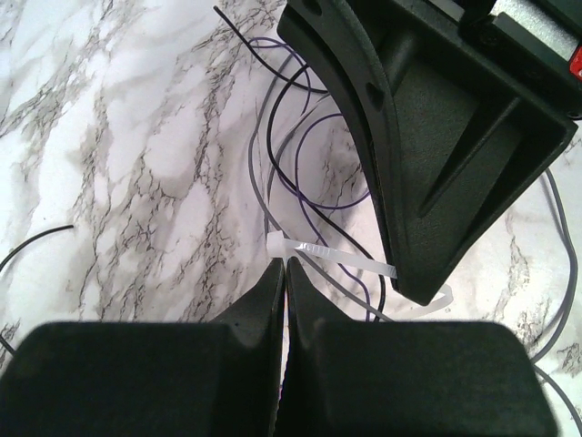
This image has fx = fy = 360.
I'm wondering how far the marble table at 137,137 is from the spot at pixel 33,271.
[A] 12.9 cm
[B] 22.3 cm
A
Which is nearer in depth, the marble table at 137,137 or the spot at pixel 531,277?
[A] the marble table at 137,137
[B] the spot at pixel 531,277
B
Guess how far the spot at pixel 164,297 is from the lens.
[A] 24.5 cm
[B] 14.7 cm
A
